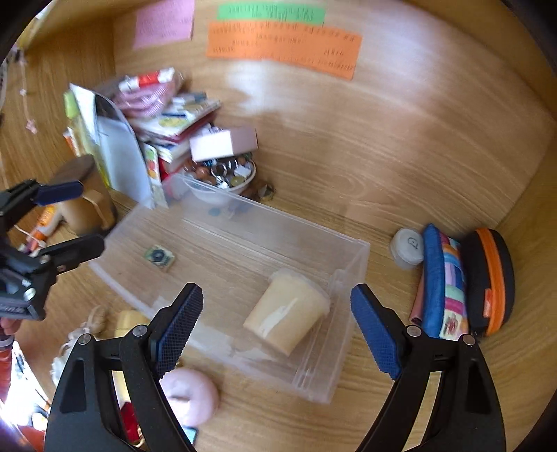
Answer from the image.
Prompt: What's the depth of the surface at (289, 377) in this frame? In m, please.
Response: 0.189

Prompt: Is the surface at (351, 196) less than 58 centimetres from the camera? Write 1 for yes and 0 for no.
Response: 1

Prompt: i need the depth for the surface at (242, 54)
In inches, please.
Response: 8.5

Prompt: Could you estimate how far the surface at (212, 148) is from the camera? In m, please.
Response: 0.261

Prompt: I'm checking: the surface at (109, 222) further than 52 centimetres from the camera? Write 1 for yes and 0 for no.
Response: 0

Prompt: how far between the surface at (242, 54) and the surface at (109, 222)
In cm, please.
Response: 29.0

